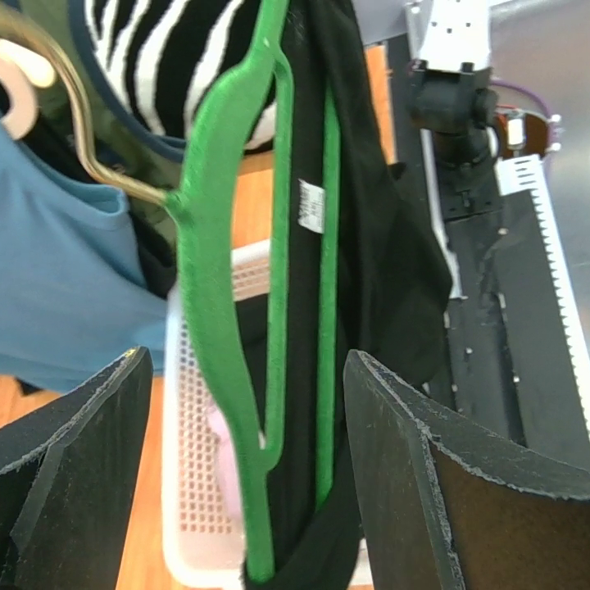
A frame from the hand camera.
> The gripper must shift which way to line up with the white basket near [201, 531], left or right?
left
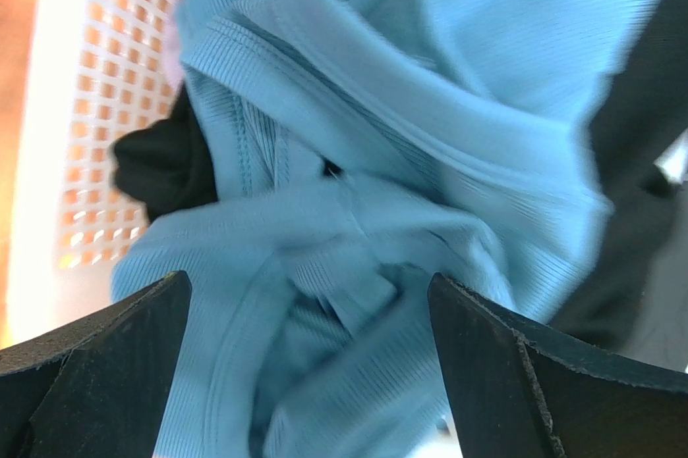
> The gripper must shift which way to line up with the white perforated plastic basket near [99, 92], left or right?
left
